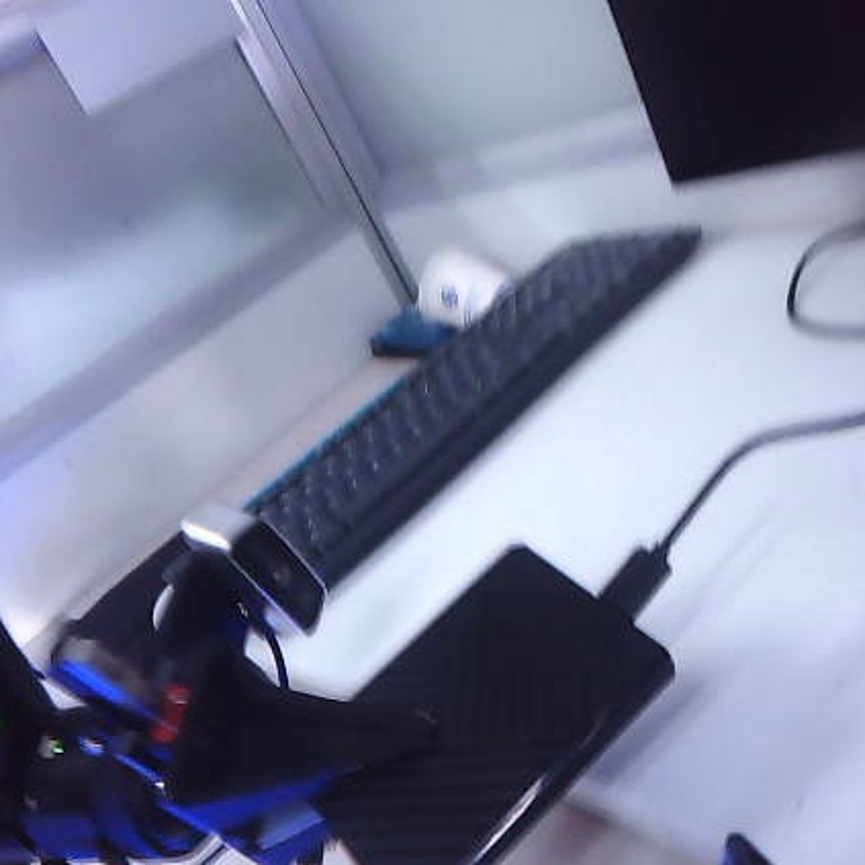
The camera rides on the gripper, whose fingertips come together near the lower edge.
remaining fingertip advance to the portable hard drive located at [506, 720]: 6.2 inches.
required lateral move for the portable hard drive located at [506, 720]: Right.
